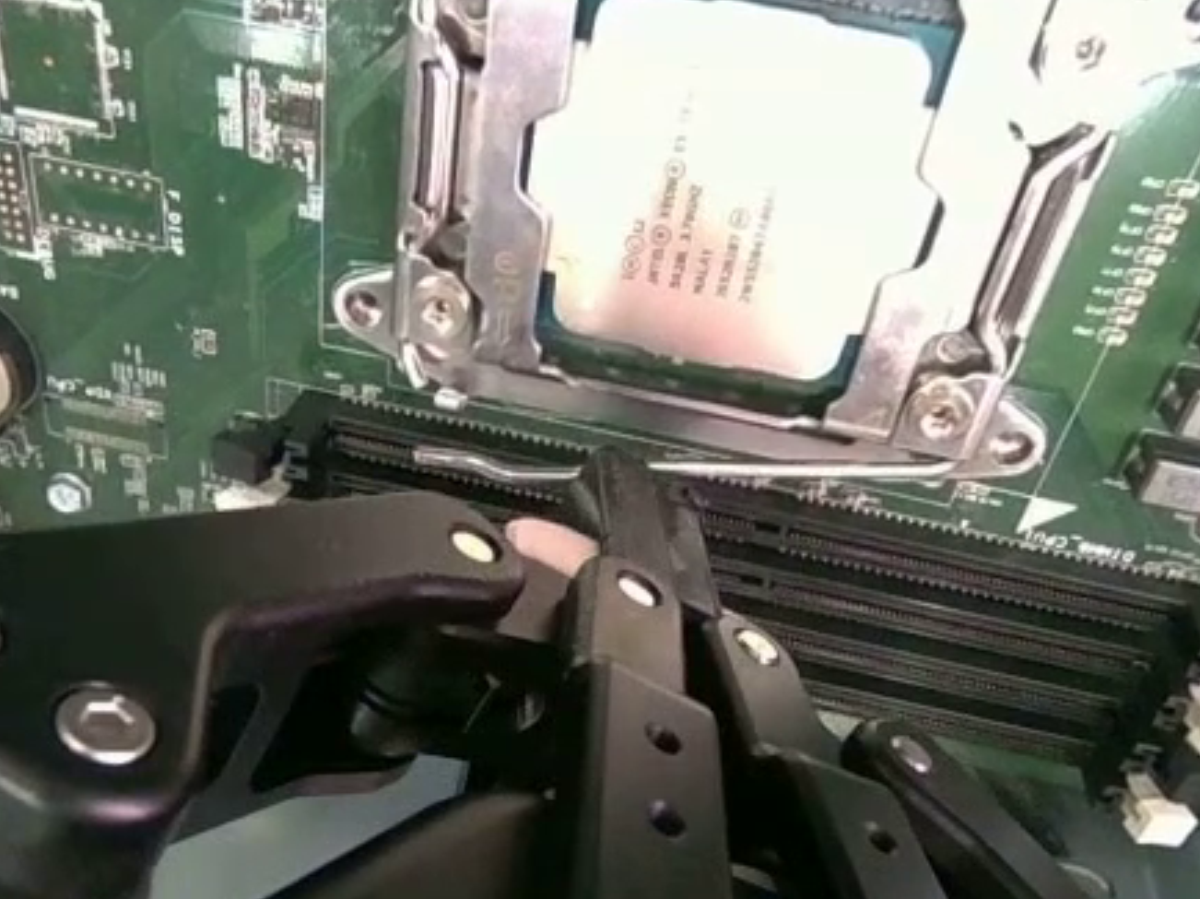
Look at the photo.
Question: open gripper how much for the chip at [731, 206] in m?
Answer: 0.049 m

Question: Distance of the chip at [731, 206] from the lens in m?
Answer: 0.135 m

